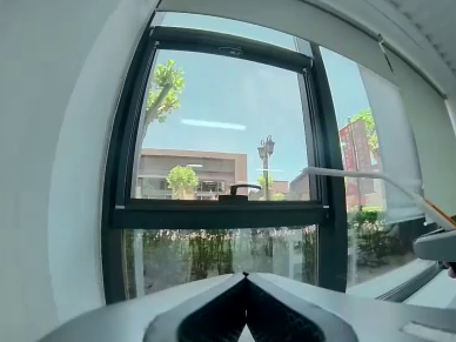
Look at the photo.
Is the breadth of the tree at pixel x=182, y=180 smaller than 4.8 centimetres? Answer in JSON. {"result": false}
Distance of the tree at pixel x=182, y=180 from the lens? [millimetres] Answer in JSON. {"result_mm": 664}
